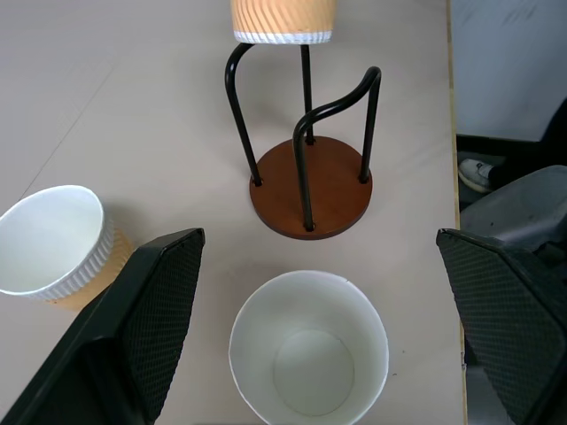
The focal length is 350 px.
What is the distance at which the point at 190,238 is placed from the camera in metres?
0.09

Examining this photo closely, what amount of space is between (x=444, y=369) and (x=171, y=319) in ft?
0.69

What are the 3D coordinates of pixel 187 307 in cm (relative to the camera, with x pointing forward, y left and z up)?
(8.9, 2.5, -2.4)

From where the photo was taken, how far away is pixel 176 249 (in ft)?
0.27

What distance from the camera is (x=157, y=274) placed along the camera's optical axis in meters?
0.07

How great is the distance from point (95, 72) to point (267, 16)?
35.2 centimetres

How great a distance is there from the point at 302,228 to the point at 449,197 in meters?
0.12

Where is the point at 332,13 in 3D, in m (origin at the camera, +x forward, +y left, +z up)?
(0.189, -0.027, 0.109)

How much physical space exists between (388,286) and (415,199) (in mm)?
80

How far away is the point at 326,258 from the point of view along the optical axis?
0.892ft

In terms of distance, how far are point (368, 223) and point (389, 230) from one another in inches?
0.66

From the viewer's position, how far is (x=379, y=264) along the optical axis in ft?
0.87

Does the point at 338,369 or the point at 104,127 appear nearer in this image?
the point at 338,369

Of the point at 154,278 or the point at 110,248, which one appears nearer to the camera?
the point at 154,278

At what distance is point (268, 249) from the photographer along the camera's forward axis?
11.07 inches

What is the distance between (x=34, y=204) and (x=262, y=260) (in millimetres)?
160

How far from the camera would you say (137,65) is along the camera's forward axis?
43.0 cm

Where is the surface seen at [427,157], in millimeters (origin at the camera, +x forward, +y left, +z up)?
(308, -127, 50)

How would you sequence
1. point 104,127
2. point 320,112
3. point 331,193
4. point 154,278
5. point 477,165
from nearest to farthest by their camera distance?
point 154,278 → point 320,112 → point 331,193 → point 104,127 → point 477,165

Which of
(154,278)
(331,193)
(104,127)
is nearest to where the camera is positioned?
(154,278)

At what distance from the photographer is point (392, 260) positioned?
0.869 feet

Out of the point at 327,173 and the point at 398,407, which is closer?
the point at 398,407

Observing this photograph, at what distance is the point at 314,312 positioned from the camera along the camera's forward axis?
0.685ft
